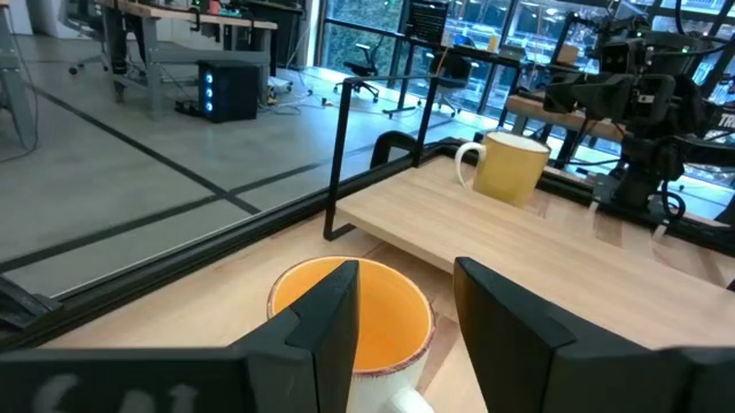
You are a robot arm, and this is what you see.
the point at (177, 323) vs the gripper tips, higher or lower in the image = lower
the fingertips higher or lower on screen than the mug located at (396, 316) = higher
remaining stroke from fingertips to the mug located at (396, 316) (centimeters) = 7.9
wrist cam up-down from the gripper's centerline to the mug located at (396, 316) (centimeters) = 7.2 down
